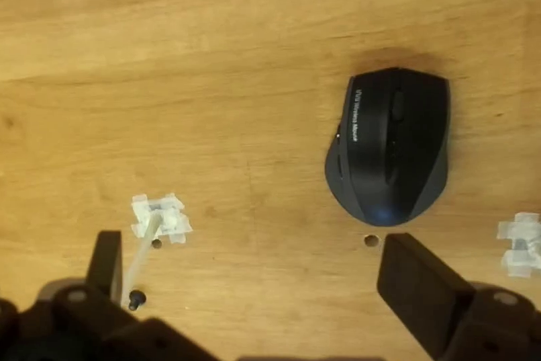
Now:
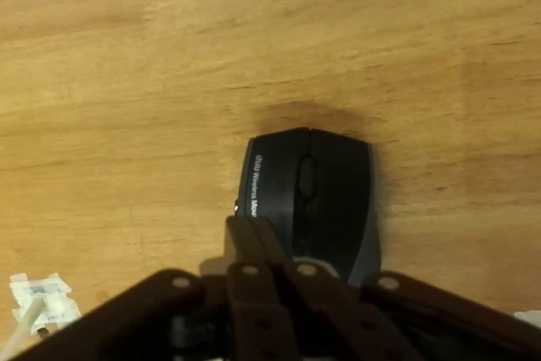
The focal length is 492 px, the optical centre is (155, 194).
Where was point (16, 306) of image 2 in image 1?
[135, 221]
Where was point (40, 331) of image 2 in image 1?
[154, 242]
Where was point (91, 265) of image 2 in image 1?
[204, 185]
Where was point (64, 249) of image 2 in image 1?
[181, 173]
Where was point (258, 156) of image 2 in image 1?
[358, 91]
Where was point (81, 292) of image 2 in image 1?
[193, 208]
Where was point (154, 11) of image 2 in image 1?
out of view
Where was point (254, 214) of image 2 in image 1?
[354, 136]
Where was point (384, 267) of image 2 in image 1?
[449, 178]
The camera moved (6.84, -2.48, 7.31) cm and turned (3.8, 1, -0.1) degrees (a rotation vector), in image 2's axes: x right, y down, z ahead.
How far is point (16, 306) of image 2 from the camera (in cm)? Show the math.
Same point in image 1: (135, 221)
Lens distortion: small
Corrected for the turn = (135, 221) rotated by (-3.8, -1, 0.1) degrees = (126, 254)
Disparity in x = 126 - 16 = 110 px
Pixels from centre = 126 - 155 = -29 px
Depth = (focal length · move right - pixels from centre · move ahead) / disparity = (492 · 6.84 - (-29) · 7.31) / 110 = (3365.28 - (-211.99)) / 110 = 3577.27 / 110 = 32.5 cm
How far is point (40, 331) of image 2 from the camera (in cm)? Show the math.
Same point in image 1: (154, 242)
Lens distortion: small
Corrected for the turn = (154, 242) rotated by (-3.8, -1, 0.1) degrees = (145, 275)
Disparity in x = 145 - 40 = 105 px
Pixels from centre = 145 - 155 = -10 px
Depth = (focal length · move right - pixels from centre · move ahead) / disparity = (492 · 6.84 - (-10) · 7.31) / 105 = (3365.28 - (-73.1)) / 105 = 3438.38 / 105 = 32.7 cm
